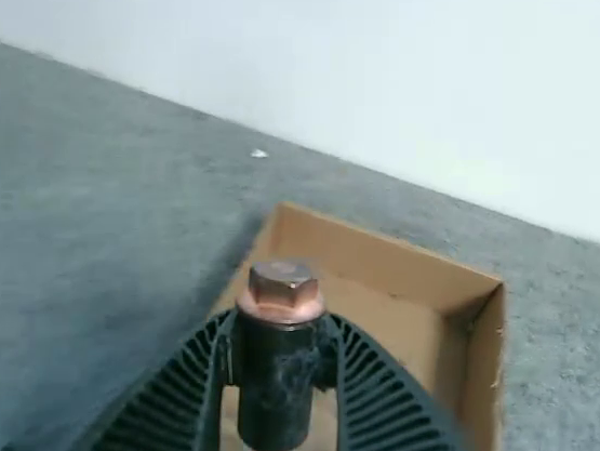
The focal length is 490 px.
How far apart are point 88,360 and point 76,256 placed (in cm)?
8.2

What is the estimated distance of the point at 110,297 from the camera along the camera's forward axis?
320mm

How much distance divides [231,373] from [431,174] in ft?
1.194

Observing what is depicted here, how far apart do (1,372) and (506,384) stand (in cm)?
30.4

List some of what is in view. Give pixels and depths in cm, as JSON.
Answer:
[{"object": "cardboard box", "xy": [388, 257], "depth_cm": 32.5}]

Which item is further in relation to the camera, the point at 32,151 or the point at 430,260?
the point at 32,151

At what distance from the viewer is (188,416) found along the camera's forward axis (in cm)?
8.9

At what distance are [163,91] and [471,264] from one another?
0.331 meters

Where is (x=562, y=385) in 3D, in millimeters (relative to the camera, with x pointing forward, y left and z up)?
(319, -173, -105)

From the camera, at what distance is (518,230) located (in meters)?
0.421

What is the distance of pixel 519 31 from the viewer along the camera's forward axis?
1.114 feet

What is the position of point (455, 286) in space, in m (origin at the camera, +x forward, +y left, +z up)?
(0.320, -0.103, -0.040)

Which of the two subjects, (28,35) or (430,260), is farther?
(28,35)

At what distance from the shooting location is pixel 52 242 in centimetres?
34.5

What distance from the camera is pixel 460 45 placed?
0.360 meters

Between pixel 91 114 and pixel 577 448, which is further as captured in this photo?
pixel 91 114

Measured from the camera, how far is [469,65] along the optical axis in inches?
14.43

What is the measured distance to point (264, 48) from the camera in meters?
0.416
